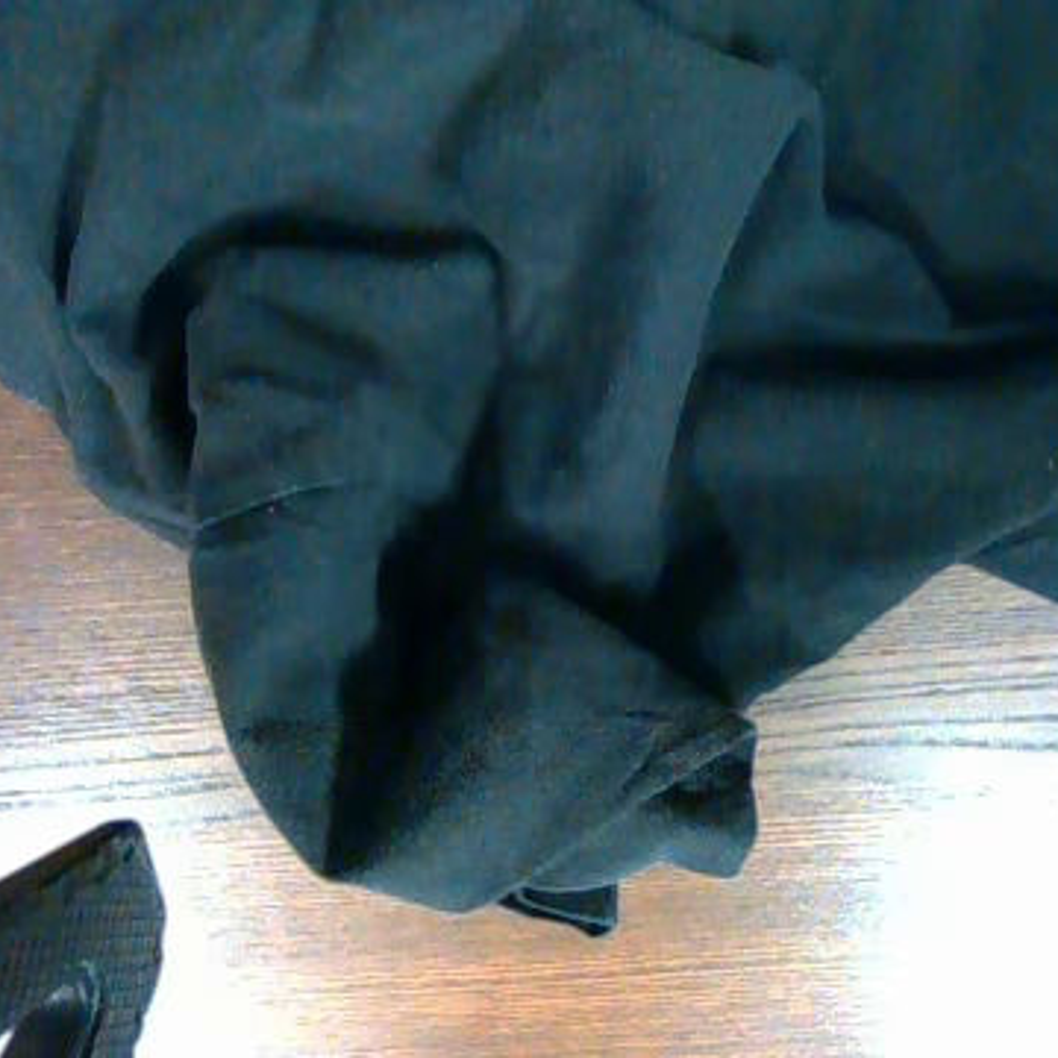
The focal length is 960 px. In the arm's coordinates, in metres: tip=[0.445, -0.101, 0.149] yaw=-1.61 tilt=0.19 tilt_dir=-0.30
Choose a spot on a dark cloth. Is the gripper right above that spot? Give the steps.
Dark cloth: at (598, 324)
Where the gripper would land: (595, 504)
Offset right in the picture ≈ 0.000 m
Offset up in the picture ≈ 0.044 m
Picture right, in the arm's axes = (cos(yaw), sin(yaw)) = (cos(-1.61), sin(-1.61)) = (-0.039, -0.999)
Picture up, in the arm's axes = (-sin(yaw), cos(yaw)) = (0.999, -0.039)
Move = offset right × picture right + offset up × picture up = 0.000 × (-0.039, -0.999) + 0.044 × (0.999, -0.039) = (0.044, -0.002) m
New position = tip + move = (0.445, -0.101) + (0.044, -0.002) = (0.489, -0.103) m
Distance to move = √(0.044² + (-0.002)²) = 0.044 m
Lined up (within 0.02 m)? 0.044 ≥ 0.02, so no
